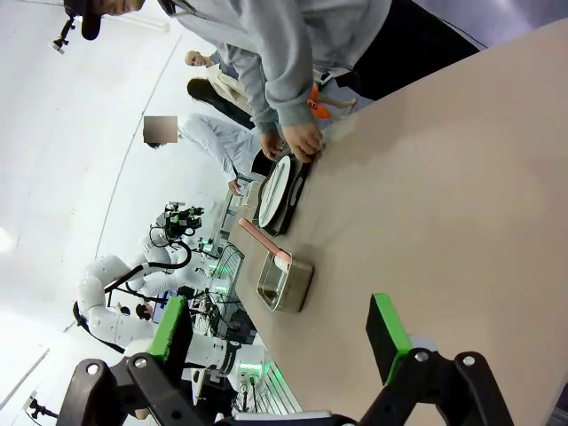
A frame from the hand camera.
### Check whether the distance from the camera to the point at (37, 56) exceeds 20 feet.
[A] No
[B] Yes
A

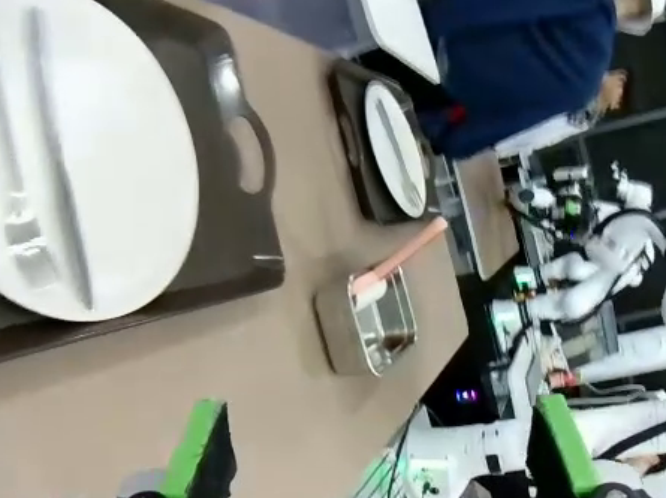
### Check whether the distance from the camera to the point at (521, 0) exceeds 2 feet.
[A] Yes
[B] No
A

